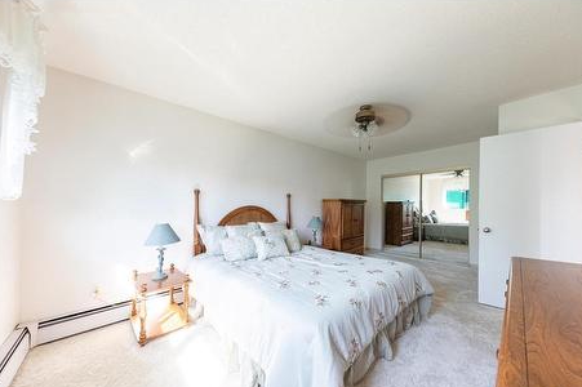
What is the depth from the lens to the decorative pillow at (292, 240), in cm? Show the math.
Opposite edges: (288, 228), (296, 252)
Actual size across the view ≈ 33.2 cm
Size in pixels = sqrt((296 - 288)^2 + (252 - 228)^2) = 25 px
Focal length ≈ 230 px
Distance from the camera = focal length * actual size / size in pixels = 230 * 33.2 / 25 = 305.4 cm
